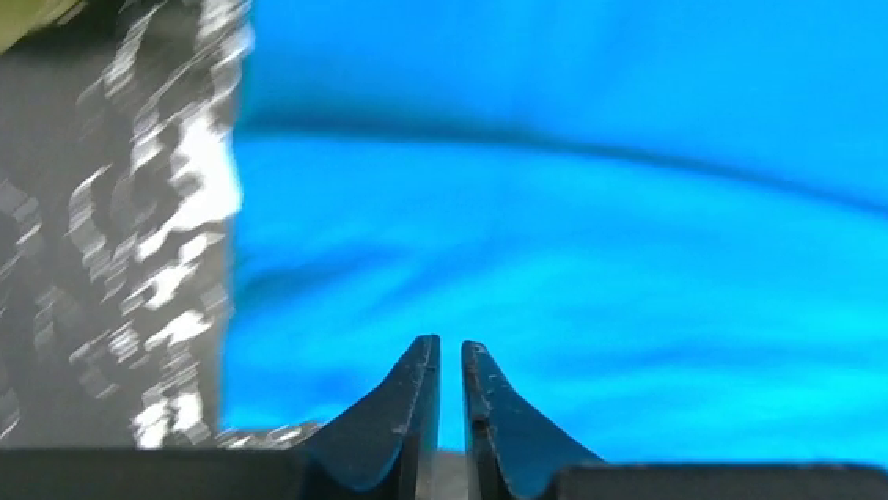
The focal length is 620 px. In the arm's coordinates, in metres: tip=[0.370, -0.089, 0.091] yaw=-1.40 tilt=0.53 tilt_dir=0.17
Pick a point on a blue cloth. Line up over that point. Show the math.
Blue cloth: at (624, 139)
Going straight down, the gripper lands at: (452, 257)
Gap right in the picture ≈ 0.057 m
Gap up in the picture ≈ 0.044 m
Picture right, in the arm's axes = (cos(yaw), sin(yaw)) = (cos(-1.40), sin(-1.40)) = (0.170, -0.985)
Picture up, in the arm's axes = (-sin(yaw), cos(yaw)) = (0.985, 0.170)
Move = gap right · picture right + gap up · picture up = 0.057 · (0.170, -0.985) + 0.044 · (0.985, 0.170) = (0.053, -0.049) m
New position = tip + move = (0.370, -0.089) + (0.053, -0.049) = (0.423, -0.138) m
Length of the move = √(0.053² + (-0.049)²) = 0.072 m
Lined up already (within 0.02 m)? 0.072 ≥ 0.02, so no
